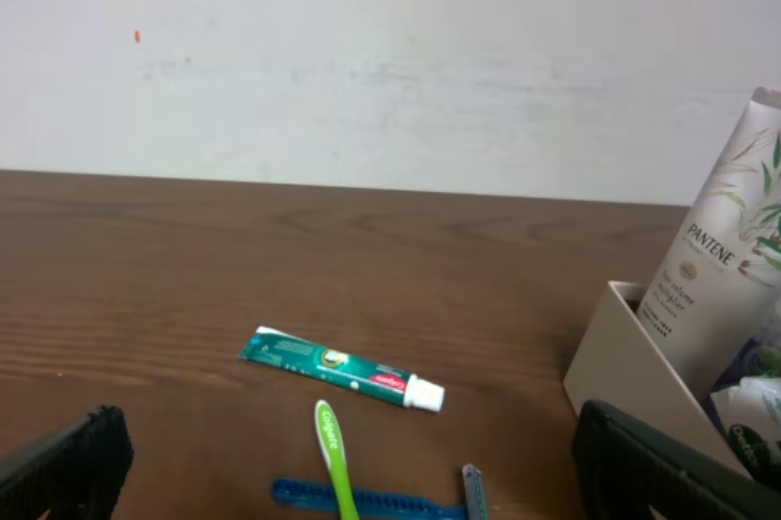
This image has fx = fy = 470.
Prompt: Along the approach direction, how far must the gripper still advance to reach the toothpaste near (274, 348)?
Response: About 20.4 centimeters.

Prompt: If you want to line up with the toothpaste near (274, 348), is it a left or a right move?
Response: Left, judging by the image.

Prompt: Tell me which way, left or right, the TCP should go for the white tube.
Response: Should be right.

Prompt: What is the Euclidean distance from the gripper fingertips to the green toothbrush?
Response: It's 19.4 centimeters.

Prompt: How far should the end effector advance along its axis to be level with the white tube?
Response: Roughly 12.8 centimeters ahead of the tips.

